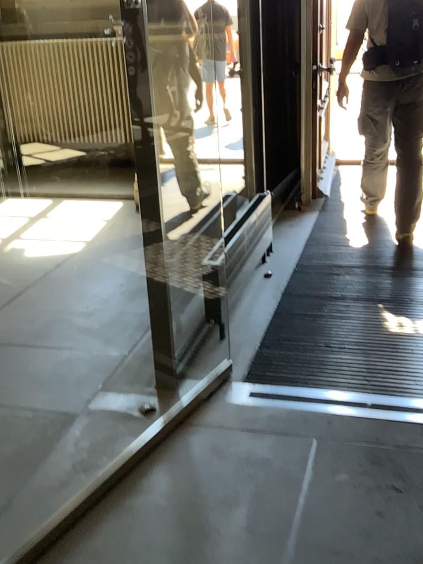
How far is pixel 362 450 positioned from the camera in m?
2.38

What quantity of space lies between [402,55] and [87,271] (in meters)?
2.15

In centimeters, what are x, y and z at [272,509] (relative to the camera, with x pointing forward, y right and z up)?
(213, 18, -67)

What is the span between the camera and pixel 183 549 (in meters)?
2.00

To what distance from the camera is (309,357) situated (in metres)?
3.02

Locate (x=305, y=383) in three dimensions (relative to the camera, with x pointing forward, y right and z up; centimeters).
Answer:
(282, 37, -40)

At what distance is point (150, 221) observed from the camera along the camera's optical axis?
2.57m

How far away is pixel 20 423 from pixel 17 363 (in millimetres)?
489

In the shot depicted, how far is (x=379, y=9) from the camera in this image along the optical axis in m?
3.89

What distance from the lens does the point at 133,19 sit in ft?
7.51

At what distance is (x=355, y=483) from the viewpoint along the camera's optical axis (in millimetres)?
2217

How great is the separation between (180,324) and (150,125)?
1132 millimetres

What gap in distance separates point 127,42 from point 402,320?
1.79 meters

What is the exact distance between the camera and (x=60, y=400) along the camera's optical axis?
111 inches

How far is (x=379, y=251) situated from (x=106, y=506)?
8.10 ft

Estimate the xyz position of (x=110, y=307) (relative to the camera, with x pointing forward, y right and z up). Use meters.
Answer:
(3.63, -0.51, -0.13)

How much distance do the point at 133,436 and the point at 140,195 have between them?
2.81ft

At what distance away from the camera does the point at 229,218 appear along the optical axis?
3.47 meters
